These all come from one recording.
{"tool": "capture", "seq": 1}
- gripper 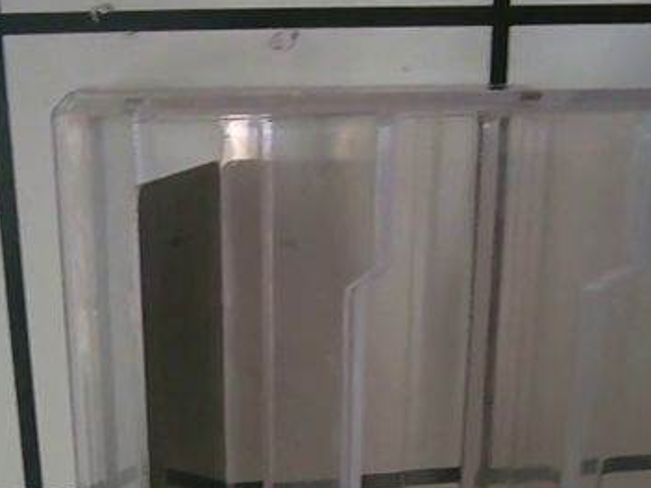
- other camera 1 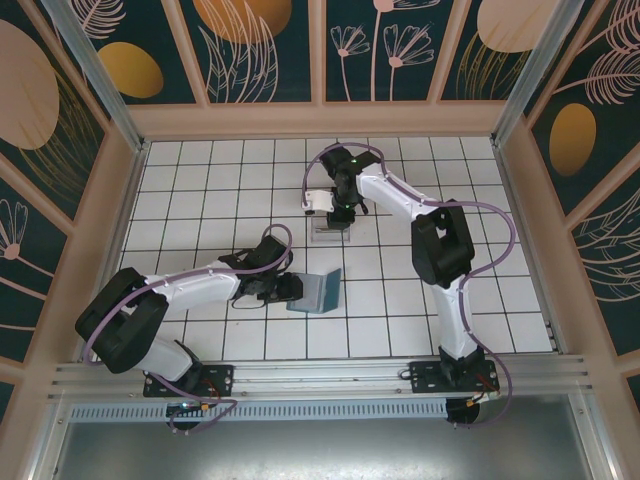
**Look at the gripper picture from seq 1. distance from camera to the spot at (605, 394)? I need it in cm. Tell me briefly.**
Around 17.4 cm.

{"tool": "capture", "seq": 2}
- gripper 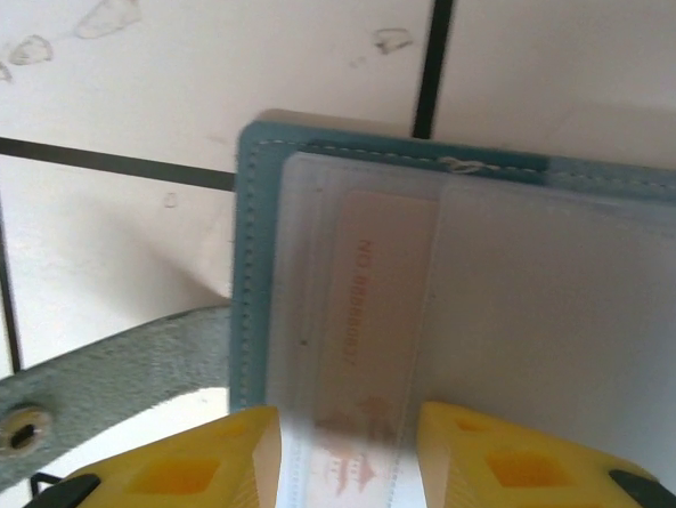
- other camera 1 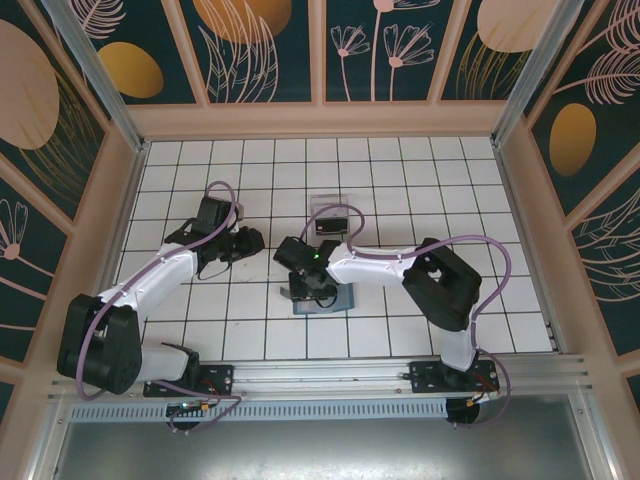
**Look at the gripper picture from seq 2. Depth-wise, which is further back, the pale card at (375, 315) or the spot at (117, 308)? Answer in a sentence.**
The spot at (117, 308) is further.

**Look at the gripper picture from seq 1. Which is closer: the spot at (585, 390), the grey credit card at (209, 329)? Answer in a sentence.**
The grey credit card at (209, 329) is in front.

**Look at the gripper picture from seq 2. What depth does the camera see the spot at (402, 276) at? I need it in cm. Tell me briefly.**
About 8.4 cm from the camera.

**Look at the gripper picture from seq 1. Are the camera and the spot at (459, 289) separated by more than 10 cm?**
yes

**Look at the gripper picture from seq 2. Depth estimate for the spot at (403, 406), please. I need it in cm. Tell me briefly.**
Around 9.2 cm.

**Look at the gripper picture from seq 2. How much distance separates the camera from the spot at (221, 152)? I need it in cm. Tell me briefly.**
Somewhere near 9.4 cm.

